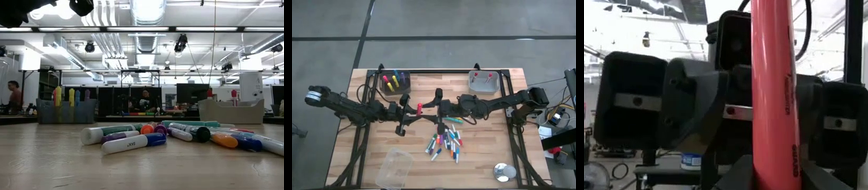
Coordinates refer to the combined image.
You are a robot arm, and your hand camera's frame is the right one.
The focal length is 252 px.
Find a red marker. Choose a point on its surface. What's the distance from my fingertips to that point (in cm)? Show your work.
Where the fingertips would meet: pixel (779, 168), depth ≈ 11.0 cm
Red marker: pixel (776, 99), depth ≈ 9.2 cm
Ahead = object depth − fingertip depth = 9.2 − 11.0 = -1.8 cm
Right of the fingertips ≈ -0.3 cm
Down from the fingertips ≈ -2.8 cm
Distance = √(ahead² + right² + down²) = √((-1.8)² + (-0.3)² + (-2.8)²) = 3.3 cm
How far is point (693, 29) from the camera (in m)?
4.659
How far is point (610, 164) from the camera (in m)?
4.395
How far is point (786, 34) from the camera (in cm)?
9.8
